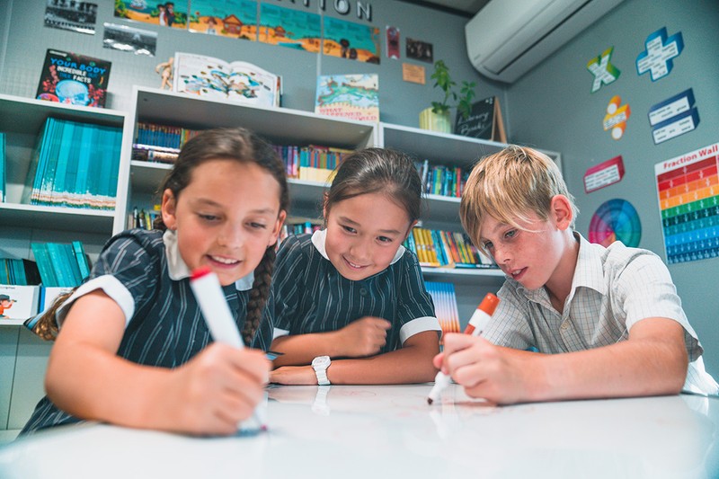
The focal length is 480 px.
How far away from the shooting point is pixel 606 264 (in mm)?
1084

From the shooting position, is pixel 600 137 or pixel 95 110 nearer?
pixel 95 110

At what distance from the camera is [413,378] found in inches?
42.6

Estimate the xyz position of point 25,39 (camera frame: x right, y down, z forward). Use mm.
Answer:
(-1627, -977, 2322)

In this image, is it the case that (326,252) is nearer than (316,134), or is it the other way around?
(326,252)

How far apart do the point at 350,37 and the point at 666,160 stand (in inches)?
75.6

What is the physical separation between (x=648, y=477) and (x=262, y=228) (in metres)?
0.57

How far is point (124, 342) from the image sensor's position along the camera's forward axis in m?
0.76

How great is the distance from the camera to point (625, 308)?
0.94m

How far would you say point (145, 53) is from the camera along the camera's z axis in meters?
2.53

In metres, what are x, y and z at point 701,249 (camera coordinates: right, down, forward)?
(1.48, 0.04, 2.06)

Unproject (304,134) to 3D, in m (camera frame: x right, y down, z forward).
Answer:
(-0.29, -0.56, 2.53)

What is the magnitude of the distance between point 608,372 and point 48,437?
70 centimetres

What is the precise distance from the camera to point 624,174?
2.48 m

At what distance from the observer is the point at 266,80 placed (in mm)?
2484

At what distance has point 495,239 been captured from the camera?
1.10 metres

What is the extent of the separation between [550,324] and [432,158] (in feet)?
6.14

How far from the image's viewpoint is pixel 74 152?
2070 millimetres

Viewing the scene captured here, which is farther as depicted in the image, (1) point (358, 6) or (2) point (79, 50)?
(1) point (358, 6)

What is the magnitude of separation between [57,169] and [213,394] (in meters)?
2.05

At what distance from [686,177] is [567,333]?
150cm

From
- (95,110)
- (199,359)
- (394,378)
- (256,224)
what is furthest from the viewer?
(95,110)

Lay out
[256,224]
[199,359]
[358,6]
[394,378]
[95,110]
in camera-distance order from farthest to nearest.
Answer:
[358,6]
[95,110]
[394,378]
[256,224]
[199,359]
